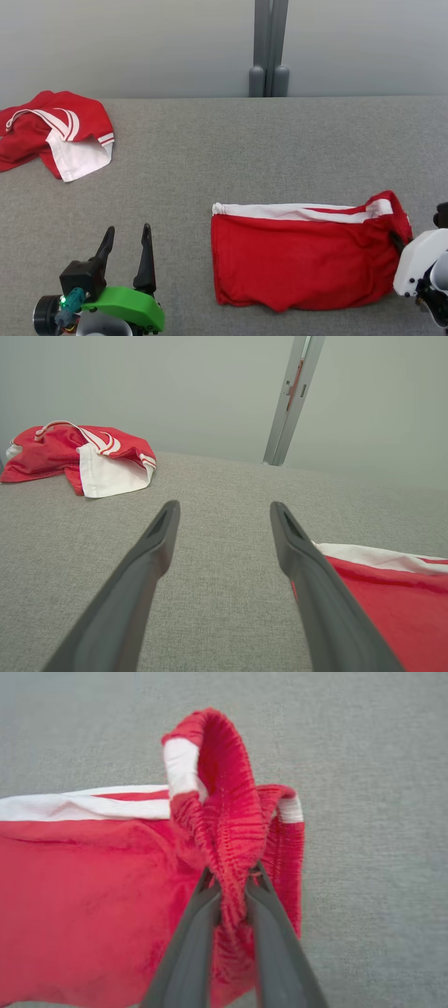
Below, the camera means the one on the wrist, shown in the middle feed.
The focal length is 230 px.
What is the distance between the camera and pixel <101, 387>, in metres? Its depth is about 0.645 metres.
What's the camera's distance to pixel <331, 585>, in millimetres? 66 millimetres.
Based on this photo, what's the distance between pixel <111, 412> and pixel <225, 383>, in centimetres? Around 36.2 centimetres, point to point.
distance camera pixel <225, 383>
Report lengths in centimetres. 64.6 centimetres.
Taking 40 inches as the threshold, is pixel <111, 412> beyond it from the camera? No.
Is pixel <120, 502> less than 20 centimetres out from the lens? No.
